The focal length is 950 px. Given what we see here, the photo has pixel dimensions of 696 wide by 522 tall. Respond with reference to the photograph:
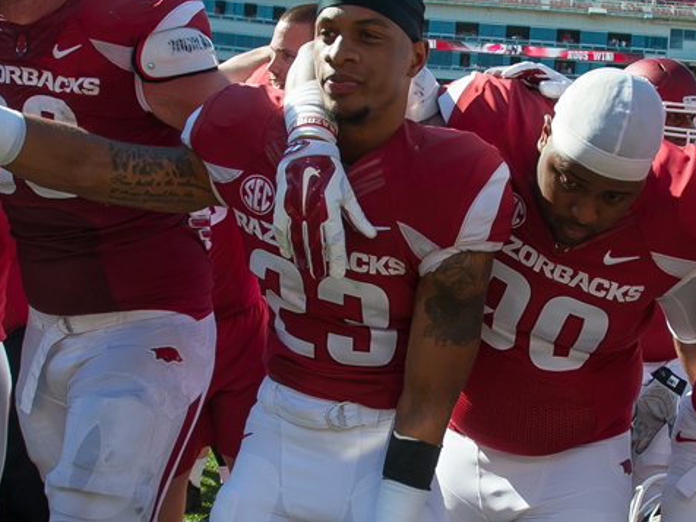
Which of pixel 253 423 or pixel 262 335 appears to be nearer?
pixel 253 423

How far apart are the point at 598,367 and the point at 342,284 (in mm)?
748

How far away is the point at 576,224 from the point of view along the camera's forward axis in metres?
2.20

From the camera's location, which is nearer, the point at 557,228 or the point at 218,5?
the point at 557,228

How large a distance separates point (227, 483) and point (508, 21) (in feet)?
141

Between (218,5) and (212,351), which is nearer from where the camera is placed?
(212,351)

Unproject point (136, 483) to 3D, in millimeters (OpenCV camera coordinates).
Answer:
(-535, 563, 2371)

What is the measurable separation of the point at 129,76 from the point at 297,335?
34.7 inches

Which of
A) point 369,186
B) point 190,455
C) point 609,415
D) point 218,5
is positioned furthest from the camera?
point 218,5

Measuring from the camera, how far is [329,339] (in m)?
2.17

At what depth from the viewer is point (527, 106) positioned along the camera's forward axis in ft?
8.04

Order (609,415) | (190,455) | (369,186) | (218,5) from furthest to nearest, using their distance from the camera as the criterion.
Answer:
1. (218,5)
2. (190,455)
3. (609,415)
4. (369,186)

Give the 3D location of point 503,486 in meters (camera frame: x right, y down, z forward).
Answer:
(0.38, 0.56, 2.39)

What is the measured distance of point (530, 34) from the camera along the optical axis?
43134 mm

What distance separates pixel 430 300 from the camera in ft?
6.81

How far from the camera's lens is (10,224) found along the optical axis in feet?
8.71

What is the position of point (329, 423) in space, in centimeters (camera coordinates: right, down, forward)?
(-4, 36, 213)

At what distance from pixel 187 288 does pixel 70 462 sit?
0.58m

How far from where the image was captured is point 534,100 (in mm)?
2493

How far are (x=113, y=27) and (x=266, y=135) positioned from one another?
651mm

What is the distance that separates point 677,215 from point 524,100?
0.47 meters

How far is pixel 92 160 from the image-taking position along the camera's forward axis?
226 centimetres

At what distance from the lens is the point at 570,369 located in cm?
240
